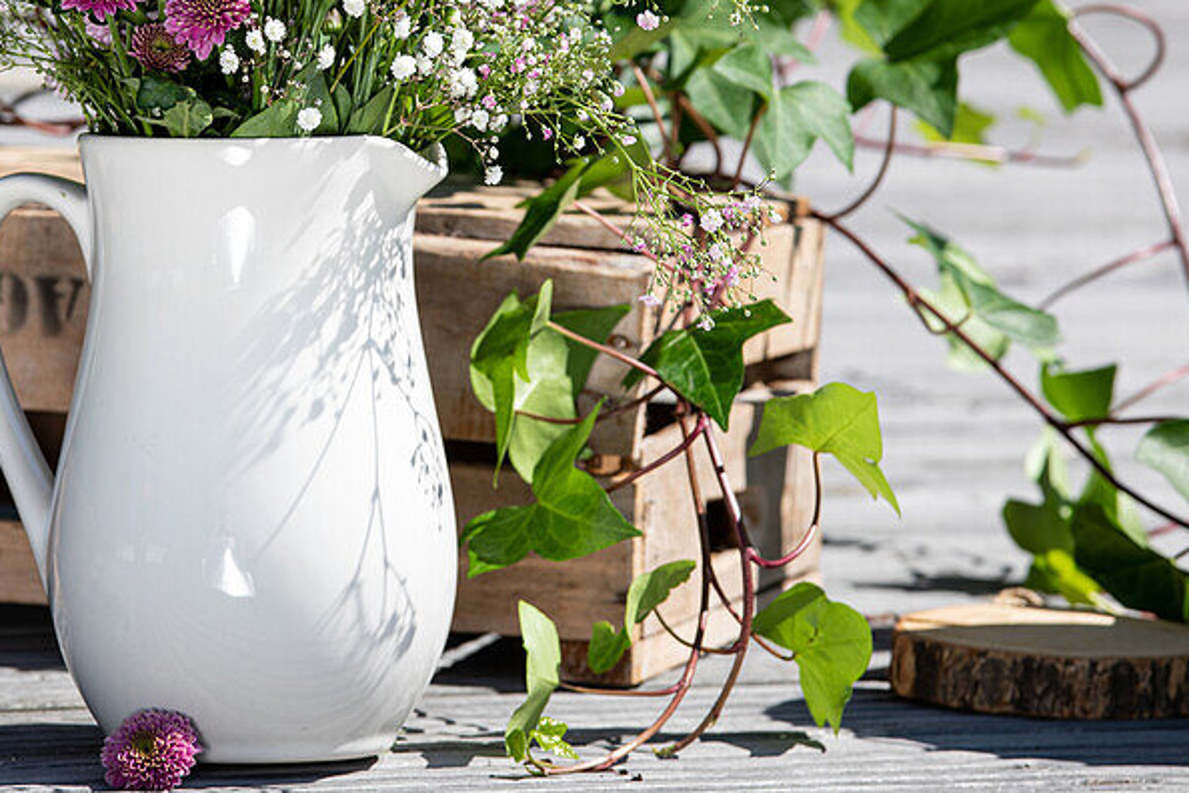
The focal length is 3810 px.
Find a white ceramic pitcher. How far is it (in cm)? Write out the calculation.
Position in the image: (235, 441)
Endpoints: (191, 141), (287, 757)
Apparent size = sqrt((287 - 191)^2 + (757 - 141)^2) = 623 px
Physical size: about 20.2 cm
Depth = focal length * physical size / apparent size = 3810 * 20.2 / 623 = 123.5 cm
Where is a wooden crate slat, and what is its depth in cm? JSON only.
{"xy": [53, 287], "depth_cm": 142.2}
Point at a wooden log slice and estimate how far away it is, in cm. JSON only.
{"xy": [1057, 661], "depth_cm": 134.1}
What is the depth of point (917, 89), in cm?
143.7
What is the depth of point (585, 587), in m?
1.372
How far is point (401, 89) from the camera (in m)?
1.250
